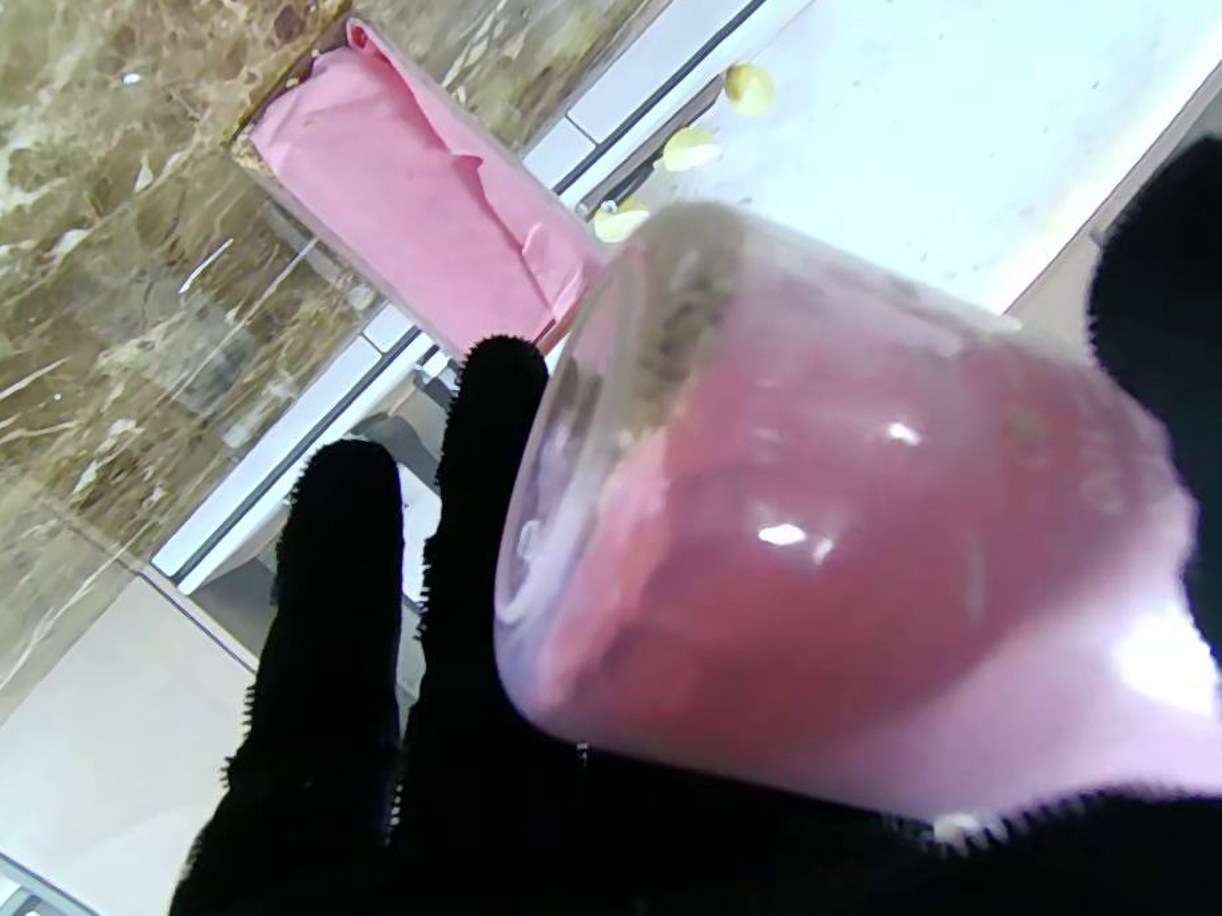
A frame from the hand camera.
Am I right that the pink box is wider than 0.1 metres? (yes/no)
no
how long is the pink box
0.101 metres
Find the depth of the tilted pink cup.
0.069 metres
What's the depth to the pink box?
0.212 metres
